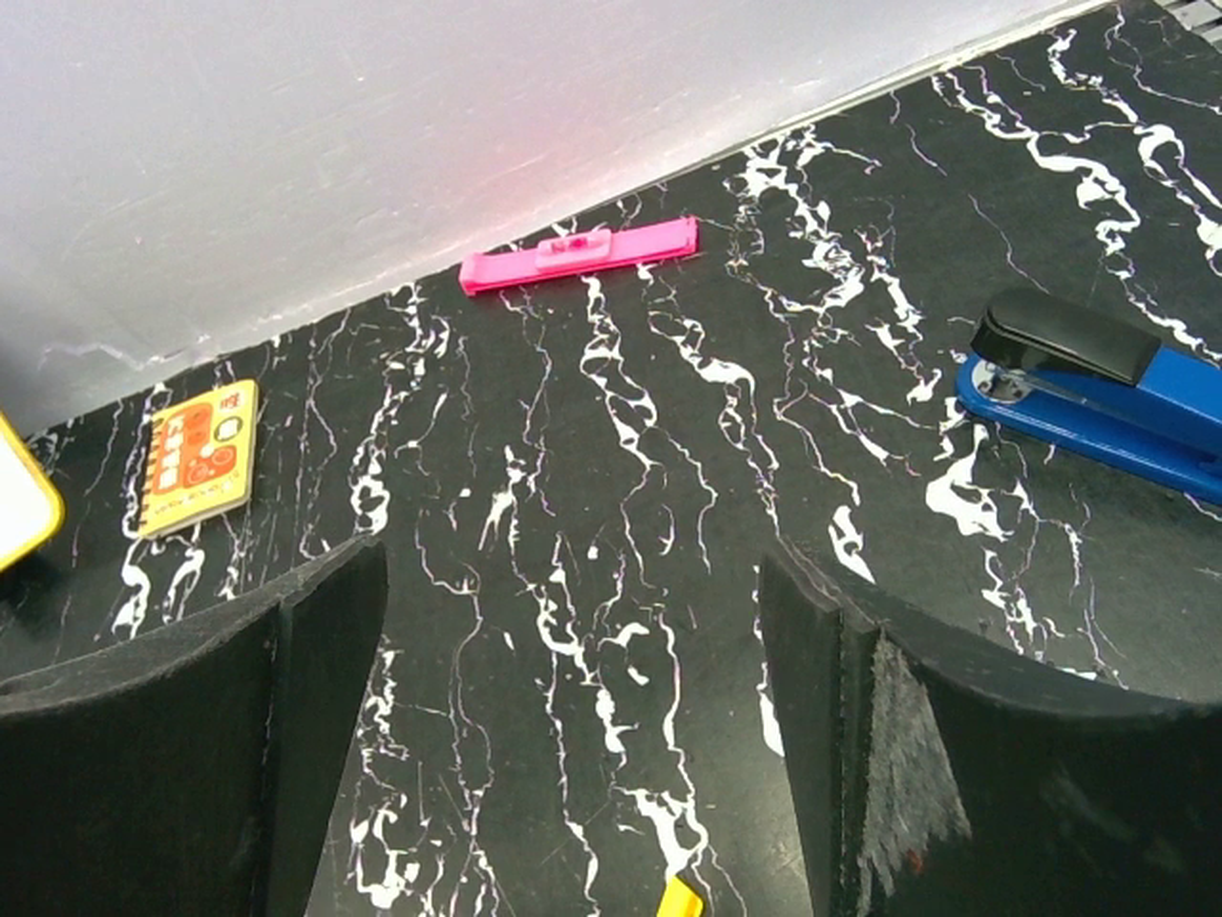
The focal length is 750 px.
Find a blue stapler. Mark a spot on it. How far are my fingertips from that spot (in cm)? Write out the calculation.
Where the fingertips would meet: at (571, 550), depth ≈ 14.9 cm
Blue stapler: at (1098, 392), depth ≈ 29.5 cm
Ahead = object depth - fingertip depth = 29.5 - 14.9 = 14.6 cm
Right of the fingertips ≈ 20.1 cm
Down from the fingertips ≈ -4.6 cm
Distance = √(ahead² + right² + down²) = √(14.6² + 20.1² + (-4.6)²) = 25.3 cm
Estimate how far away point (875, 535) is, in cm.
33.7
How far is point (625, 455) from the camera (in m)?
0.402
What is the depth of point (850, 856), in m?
0.097
